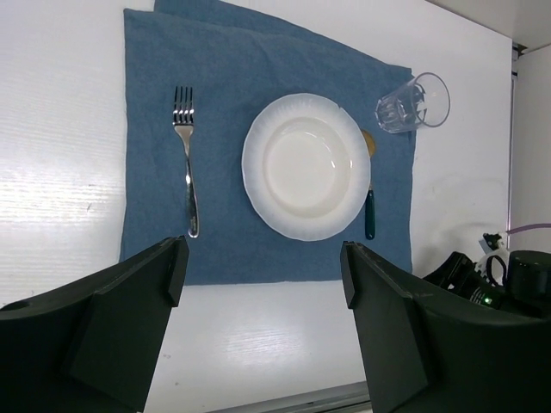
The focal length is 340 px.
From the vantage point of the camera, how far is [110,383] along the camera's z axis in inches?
3.55

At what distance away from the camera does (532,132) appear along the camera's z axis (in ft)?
2.530

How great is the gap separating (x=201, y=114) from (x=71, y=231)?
21.3 cm

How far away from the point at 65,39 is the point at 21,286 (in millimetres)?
284

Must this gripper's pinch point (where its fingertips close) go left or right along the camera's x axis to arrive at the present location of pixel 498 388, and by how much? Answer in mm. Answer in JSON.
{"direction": "right", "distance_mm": 41}

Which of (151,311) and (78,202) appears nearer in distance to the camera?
(151,311)

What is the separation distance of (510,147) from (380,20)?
42.4 centimetres

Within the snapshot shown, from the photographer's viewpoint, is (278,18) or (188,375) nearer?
(188,375)

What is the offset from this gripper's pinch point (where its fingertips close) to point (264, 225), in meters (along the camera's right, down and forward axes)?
(-0.009, 0.007, 0.336)

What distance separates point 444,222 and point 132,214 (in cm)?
55.9

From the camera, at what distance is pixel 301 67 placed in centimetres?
50.5

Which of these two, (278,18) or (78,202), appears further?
(278,18)

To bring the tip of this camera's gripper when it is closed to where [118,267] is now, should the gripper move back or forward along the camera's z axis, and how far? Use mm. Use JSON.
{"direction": "back", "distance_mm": 41}

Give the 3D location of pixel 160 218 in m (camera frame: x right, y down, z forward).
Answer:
(-0.145, 0.011, 0.425)

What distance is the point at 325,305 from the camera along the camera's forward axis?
53.7cm

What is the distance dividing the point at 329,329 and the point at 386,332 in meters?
0.474

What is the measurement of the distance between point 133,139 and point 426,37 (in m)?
0.562

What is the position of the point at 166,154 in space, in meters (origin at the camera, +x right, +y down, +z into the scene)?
(-0.138, -0.070, 0.427)

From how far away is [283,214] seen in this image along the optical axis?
0.471 m

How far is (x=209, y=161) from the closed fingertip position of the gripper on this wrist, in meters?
0.322

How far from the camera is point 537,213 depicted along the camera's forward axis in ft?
2.466

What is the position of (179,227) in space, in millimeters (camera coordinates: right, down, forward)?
(-124, 23, 435)

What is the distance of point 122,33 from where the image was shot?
1.349 ft

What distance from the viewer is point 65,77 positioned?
0.386m

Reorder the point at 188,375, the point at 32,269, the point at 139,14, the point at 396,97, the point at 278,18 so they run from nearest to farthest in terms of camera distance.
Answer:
1. the point at 32,269
2. the point at 139,14
3. the point at 188,375
4. the point at 278,18
5. the point at 396,97

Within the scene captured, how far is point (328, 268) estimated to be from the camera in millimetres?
532

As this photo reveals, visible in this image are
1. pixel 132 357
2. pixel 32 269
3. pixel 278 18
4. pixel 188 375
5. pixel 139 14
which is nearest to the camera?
pixel 132 357
